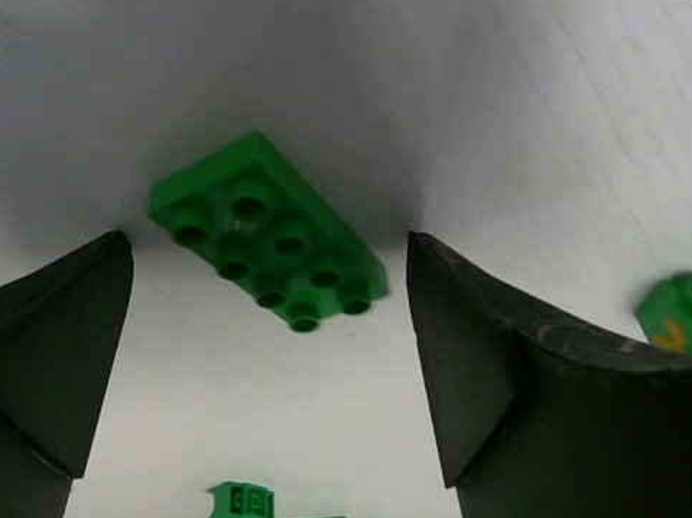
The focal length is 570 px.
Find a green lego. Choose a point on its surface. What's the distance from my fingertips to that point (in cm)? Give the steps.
Where the fingertips would meet: pixel (266, 244), depth: about 14.9 cm
Green lego: pixel (237, 207), depth: about 12.5 cm
Forward = object depth - fingertip depth = 12.5 - 14.9 = -2.4 cm
Right of the fingertips: about -0.5 cm
Down from the fingertips: about -1.1 cm
Distance = sqrt(forward^2 + right^2 + down^2) = sqrt((-2.4)^2 + (-0.5)^2 + (-1.1)^2) = 2.7 cm
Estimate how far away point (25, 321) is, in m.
0.089
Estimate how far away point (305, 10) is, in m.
0.104
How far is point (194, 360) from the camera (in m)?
0.198
